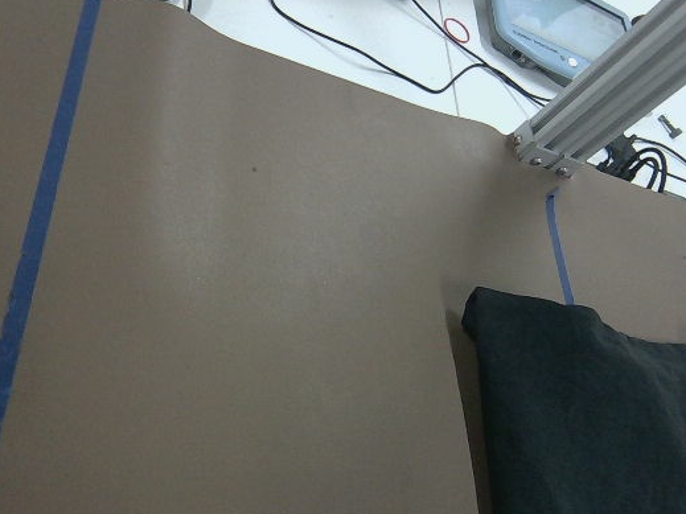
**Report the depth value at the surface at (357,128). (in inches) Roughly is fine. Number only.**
19

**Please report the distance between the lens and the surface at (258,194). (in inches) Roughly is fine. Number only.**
16

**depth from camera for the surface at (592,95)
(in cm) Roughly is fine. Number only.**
49

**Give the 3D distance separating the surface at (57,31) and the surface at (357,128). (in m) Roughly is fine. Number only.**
0.22

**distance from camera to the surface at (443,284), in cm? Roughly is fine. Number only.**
45

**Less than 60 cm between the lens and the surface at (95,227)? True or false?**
True

